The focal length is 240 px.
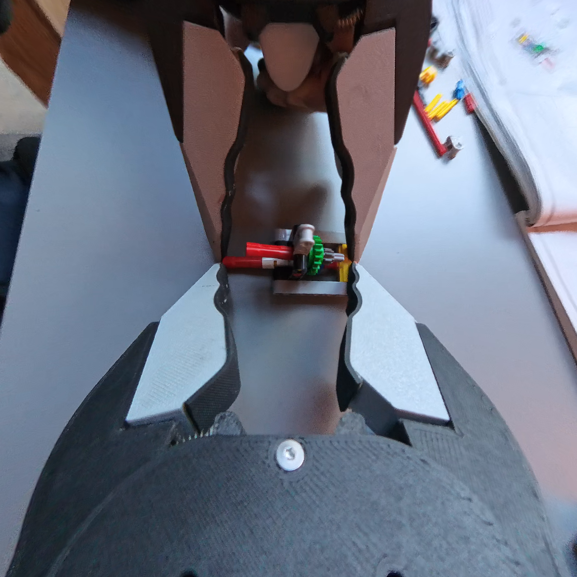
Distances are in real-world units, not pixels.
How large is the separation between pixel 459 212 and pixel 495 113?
0.088 meters

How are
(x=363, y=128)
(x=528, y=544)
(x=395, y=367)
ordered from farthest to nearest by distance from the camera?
(x=363, y=128), (x=395, y=367), (x=528, y=544)

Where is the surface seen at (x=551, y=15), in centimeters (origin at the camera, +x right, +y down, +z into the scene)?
(24.6, -25.6, 22.7)

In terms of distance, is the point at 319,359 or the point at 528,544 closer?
the point at 528,544

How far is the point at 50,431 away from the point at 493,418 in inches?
7.44

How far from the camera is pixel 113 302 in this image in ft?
0.466

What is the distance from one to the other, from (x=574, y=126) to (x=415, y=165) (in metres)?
0.125

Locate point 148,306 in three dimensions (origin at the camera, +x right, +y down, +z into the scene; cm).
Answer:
(-8.3, 1.1, 14.3)

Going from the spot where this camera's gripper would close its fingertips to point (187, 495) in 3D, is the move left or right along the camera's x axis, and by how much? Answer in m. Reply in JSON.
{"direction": "left", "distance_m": 0.018}

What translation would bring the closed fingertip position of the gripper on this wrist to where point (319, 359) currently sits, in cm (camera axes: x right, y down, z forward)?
(1.8, 5.6, -1.0)

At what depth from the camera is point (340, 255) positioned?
0.455 ft

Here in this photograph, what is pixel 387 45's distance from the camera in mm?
94

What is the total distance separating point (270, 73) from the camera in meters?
0.122

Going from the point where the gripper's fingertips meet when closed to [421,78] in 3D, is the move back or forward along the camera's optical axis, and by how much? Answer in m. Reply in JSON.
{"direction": "forward", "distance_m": 0.044}

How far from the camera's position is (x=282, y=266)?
14.3 cm

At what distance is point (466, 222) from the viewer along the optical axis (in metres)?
0.172

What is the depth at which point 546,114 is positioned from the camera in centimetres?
18.7

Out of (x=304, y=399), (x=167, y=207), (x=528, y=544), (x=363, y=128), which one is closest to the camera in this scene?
(x=528, y=544)

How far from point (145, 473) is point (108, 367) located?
11.3 cm

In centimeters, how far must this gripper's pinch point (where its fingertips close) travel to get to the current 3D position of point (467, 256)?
12.4

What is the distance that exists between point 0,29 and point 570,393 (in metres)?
0.533

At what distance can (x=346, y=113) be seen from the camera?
105 mm

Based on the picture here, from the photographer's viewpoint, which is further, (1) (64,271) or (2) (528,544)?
(1) (64,271)

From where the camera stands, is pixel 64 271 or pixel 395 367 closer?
pixel 395 367

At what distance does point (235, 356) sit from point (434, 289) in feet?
0.455

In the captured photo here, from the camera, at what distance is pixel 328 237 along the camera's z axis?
0.152m

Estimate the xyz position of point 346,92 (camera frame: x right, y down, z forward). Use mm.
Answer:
(24, -82, 101)
